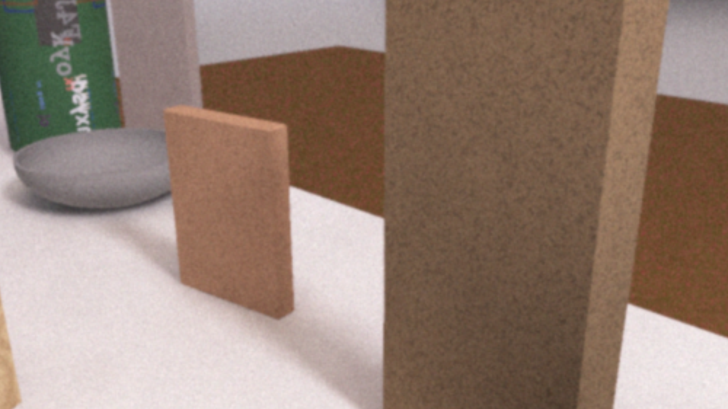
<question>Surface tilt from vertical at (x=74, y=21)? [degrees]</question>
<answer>0</answer>
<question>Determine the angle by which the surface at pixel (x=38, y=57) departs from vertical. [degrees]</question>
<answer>0</answer>
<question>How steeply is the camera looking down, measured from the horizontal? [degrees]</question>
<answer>19</answer>
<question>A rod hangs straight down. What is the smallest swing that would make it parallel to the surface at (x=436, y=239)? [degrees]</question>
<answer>0</answer>
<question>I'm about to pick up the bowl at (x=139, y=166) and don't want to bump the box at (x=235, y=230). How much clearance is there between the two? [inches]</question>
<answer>2.9</answer>
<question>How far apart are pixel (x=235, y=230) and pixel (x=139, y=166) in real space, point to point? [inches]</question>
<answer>7.0</answer>
